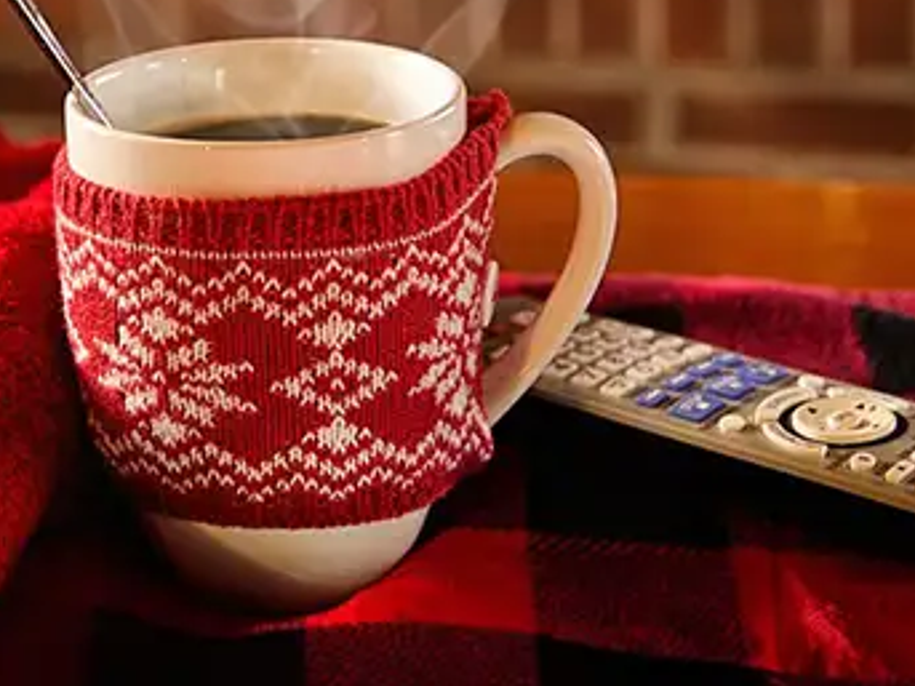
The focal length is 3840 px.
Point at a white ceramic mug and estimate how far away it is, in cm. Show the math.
Pixel: (321, 172)
Endpoints: (300, 38), (364, 583)
Size in the image = √((364 − 300)² + (583 − 38)²) = 549 px
True size ≈ 11.9 cm
Depth = focal length × true size ÷ size in the image = 3840 × 11.9 ÷ 549 = 83.2 cm
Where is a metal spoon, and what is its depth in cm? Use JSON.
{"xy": [28, 9], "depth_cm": 85.2}
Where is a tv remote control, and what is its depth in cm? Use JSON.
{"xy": [836, 431], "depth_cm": 86.6}
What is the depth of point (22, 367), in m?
0.879
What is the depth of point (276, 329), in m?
0.801
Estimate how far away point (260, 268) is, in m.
0.796
